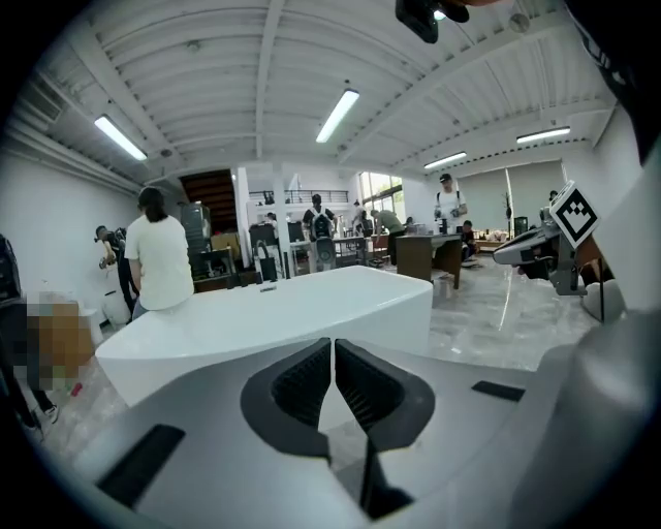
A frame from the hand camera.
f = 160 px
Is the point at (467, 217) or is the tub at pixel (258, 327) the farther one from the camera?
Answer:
point at (467, 217)
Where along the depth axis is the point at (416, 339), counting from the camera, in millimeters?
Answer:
606
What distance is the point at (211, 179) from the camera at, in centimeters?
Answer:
278.0
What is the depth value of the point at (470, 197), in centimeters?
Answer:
387.9
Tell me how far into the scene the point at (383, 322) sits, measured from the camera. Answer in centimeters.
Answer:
49.8
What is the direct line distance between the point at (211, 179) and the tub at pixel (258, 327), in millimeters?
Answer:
4042
